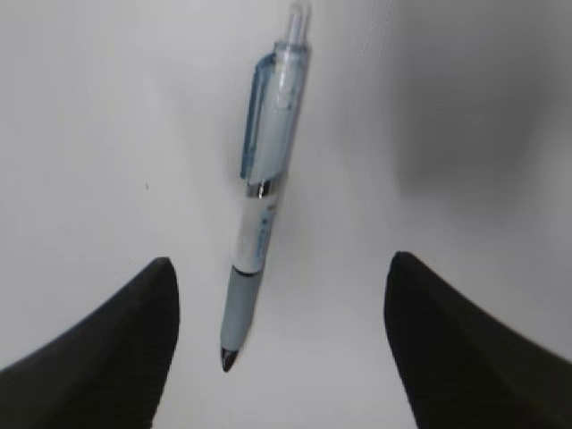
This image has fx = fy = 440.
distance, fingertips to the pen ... 7 cm
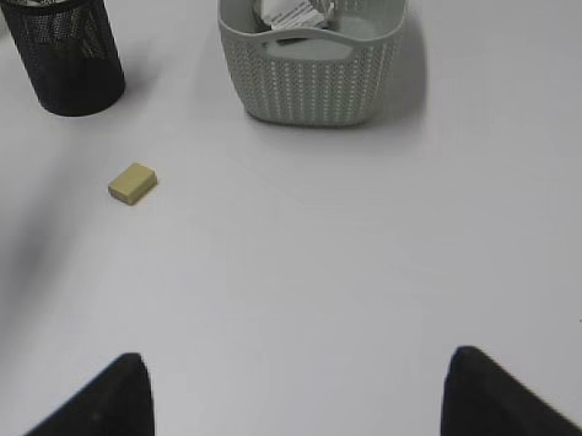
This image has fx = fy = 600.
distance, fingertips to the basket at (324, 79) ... 39 cm
